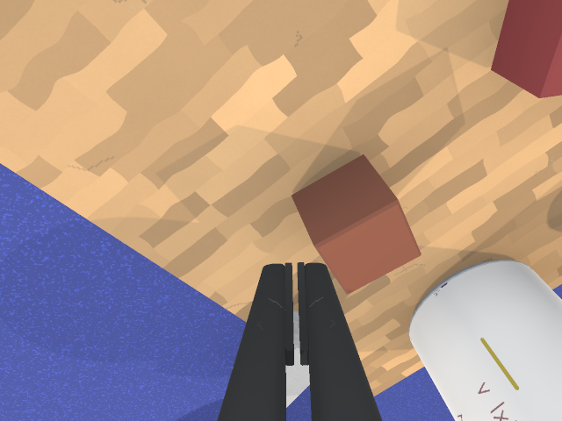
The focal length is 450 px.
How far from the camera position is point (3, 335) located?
0.587 feet

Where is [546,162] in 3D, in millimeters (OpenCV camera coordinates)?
(114, -21, 192)

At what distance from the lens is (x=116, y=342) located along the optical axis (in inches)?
7.76

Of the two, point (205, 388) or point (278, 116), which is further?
point (205, 388)

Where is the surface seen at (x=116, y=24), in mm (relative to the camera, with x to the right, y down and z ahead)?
(-44, -50, 120)

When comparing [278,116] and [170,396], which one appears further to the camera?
[170,396]

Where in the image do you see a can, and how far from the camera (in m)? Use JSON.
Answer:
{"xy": [493, 343], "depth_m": 0.190}

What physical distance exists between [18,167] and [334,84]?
10.2cm

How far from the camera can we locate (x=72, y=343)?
0.191m

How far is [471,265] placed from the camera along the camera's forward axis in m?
0.223

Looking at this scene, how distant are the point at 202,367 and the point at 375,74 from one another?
0.161m

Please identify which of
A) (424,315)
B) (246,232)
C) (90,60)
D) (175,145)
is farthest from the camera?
(424,315)

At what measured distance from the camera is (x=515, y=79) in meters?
0.145

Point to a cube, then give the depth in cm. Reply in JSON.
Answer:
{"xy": [356, 224], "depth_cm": 14.4}

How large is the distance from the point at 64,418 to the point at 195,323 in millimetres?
88

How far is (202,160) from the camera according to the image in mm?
151

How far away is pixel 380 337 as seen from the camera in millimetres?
243

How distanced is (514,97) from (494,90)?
10 mm

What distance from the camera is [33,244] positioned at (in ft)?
0.514
